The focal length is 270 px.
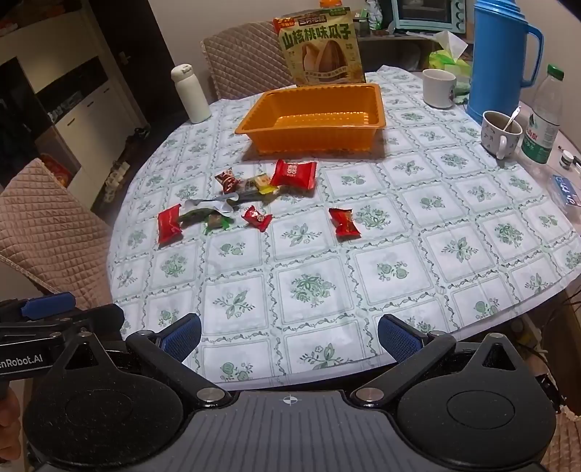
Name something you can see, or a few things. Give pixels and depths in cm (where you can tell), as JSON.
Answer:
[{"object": "sunflower-seed bag", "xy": [320, 48], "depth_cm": 52.7}, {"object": "water bottle", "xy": [542, 116]}, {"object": "small red candy", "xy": [256, 217], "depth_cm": 39.8}, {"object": "empty orange tray", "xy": [378, 109], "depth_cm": 43.3}, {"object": "big red packet", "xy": [293, 175], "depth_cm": 41.0}]

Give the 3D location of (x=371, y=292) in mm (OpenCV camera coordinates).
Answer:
(96, 48, 310)

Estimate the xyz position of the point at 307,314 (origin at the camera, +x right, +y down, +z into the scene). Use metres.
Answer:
(0.020, 0.073, 0.312)

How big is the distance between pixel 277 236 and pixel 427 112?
47.4 centimetres

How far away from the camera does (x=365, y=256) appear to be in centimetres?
34.0

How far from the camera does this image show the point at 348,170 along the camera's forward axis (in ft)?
1.451

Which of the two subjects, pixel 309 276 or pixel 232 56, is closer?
pixel 309 276

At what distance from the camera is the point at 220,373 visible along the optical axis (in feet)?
0.942

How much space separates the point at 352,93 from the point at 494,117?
32.1cm

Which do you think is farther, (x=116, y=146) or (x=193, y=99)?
(x=116, y=146)

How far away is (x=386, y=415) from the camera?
0.162 feet

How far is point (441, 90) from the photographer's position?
1.575 feet

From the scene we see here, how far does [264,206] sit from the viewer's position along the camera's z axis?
1.415 feet

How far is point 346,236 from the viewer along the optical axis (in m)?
0.363

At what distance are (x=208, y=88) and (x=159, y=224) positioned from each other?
4.445 feet

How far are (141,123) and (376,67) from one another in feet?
9.284

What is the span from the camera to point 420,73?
2.270 ft

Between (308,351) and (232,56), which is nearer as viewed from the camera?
(308,351)
